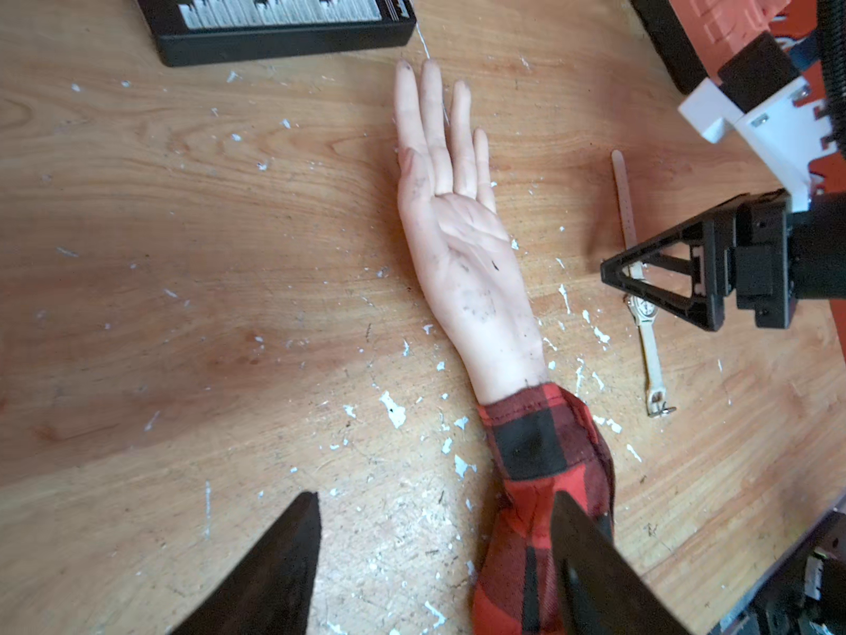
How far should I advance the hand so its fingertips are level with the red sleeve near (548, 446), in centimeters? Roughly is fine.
7 centimeters

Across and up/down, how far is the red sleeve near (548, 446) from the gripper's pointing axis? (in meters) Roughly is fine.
Right 0.06 meters; down 0.05 meters

